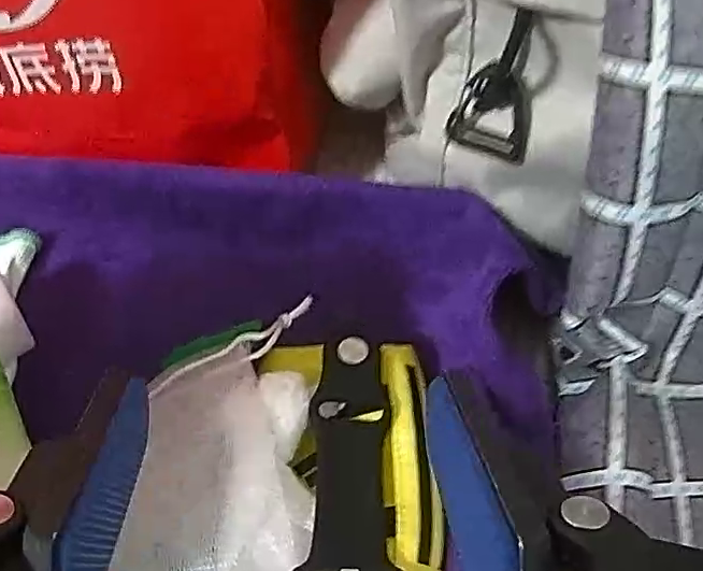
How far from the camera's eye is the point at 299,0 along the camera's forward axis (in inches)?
10.46

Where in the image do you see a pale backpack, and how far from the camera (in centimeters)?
(468, 0), 23.0 centimeters

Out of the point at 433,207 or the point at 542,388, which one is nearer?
the point at 542,388

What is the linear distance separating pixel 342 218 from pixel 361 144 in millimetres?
74

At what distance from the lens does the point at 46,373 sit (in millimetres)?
268

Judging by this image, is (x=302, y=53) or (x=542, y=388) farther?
(x=302, y=53)

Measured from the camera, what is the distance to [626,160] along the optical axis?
0.181 m

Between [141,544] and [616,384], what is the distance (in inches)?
6.51

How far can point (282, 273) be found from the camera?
0.947ft

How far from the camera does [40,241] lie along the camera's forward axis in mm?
302

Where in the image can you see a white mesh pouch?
(210, 495)

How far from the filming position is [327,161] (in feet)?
1.097

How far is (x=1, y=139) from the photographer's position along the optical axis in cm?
29.7

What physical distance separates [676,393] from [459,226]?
0.367 ft

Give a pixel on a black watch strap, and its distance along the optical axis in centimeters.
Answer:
(344,452), 21.2 centimeters

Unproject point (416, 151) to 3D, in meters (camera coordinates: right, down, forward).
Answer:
(0.029, -0.058, 0.282)

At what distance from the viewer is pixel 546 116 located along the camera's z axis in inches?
9.46

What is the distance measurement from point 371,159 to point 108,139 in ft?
0.440

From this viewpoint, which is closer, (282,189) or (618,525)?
(618,525)

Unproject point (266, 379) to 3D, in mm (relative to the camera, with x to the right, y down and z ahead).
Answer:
(-28, 32, 221)
